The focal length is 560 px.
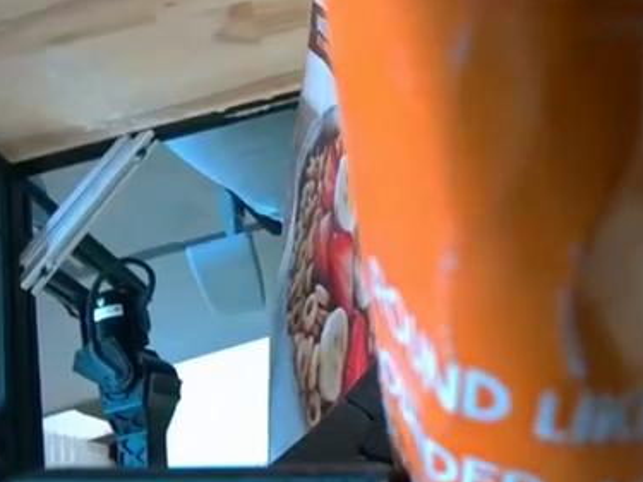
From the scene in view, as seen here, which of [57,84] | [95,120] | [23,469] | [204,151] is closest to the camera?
[23,469]

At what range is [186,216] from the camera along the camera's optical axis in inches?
89.66

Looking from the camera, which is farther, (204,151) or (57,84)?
(204,151)

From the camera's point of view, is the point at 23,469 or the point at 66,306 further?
the point at 66,306

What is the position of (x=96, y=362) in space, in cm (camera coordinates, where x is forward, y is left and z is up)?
(63.2, 24.4, -13.4)

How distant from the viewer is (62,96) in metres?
0.413

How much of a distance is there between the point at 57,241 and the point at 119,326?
23.1cm

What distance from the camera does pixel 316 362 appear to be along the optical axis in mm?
138

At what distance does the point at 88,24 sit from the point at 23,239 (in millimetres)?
169

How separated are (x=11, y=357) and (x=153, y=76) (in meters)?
0.214

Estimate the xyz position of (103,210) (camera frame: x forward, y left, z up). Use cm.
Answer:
(46.1, 17.1, 2.4)

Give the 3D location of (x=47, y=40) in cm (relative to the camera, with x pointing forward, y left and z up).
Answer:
(36.9, 17.1, 12.6)

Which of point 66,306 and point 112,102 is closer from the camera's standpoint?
point 112,102

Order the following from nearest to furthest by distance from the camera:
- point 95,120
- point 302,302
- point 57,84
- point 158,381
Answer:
point 302,302
point 57,84
point 95,120
point 158,381

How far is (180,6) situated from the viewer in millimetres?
370

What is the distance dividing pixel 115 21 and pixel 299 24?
0.121 m

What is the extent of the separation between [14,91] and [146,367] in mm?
342

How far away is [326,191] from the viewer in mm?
154

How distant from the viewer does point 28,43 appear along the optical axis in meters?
0.369

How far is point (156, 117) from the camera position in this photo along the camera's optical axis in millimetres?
455

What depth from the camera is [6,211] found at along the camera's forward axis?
0.432 meters

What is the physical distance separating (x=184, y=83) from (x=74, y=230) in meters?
0.140

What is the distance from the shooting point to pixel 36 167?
1.527 feet
